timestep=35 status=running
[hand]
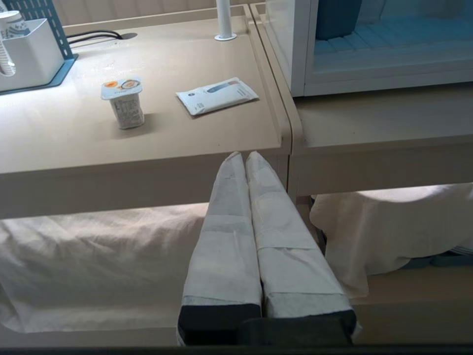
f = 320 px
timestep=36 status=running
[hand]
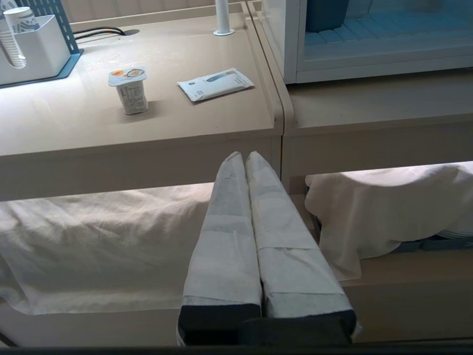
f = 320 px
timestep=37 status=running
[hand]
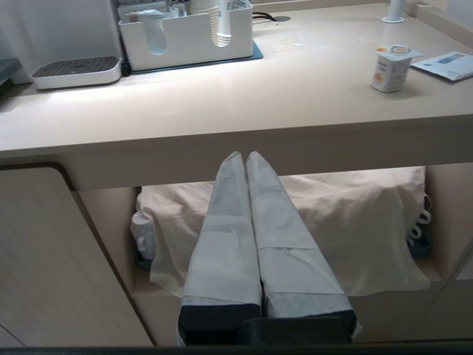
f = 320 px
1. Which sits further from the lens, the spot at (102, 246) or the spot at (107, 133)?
the spot at (102, 246)
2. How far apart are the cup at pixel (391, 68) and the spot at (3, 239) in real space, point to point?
about 805 mm
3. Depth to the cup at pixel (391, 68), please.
about 547 mm
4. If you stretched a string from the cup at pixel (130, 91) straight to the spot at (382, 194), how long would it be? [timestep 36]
about 594 mm
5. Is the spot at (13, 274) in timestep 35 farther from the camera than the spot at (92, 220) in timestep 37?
yes
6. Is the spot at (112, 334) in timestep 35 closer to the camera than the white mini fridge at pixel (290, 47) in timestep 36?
no
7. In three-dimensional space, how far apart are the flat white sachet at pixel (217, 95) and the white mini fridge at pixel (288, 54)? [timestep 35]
about 136 mm
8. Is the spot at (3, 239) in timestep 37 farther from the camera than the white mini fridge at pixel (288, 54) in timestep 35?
yes
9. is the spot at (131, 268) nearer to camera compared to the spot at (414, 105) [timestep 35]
no
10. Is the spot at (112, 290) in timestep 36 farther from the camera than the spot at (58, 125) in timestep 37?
yes
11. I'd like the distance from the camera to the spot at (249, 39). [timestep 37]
about 711 mm
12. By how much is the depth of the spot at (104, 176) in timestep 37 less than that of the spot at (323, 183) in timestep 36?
275 mm
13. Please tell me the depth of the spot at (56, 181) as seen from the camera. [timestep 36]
about 533 mm
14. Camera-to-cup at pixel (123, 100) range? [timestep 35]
about 485 mm
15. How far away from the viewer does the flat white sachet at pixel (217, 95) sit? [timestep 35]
about 571 mm
